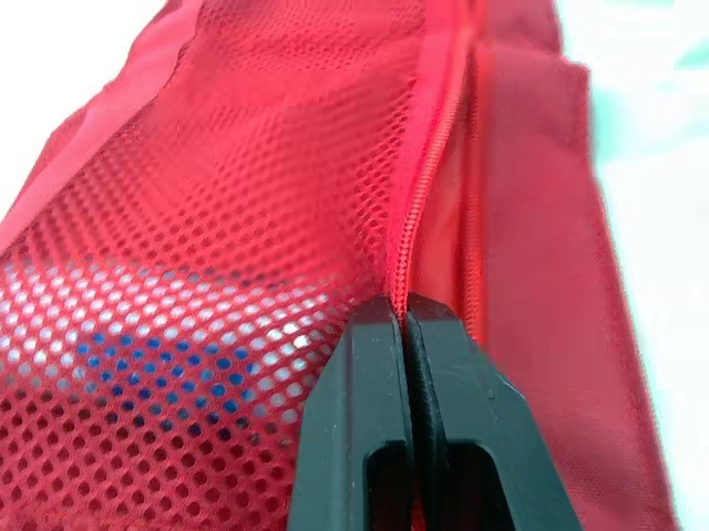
In this image, the depth of point (514, 134) is roughly 0.136m.
Along the camera's viewing axis, point (189, 83) is 0.152m out.
The range from the camera to point (247, 71) is 0.154m.
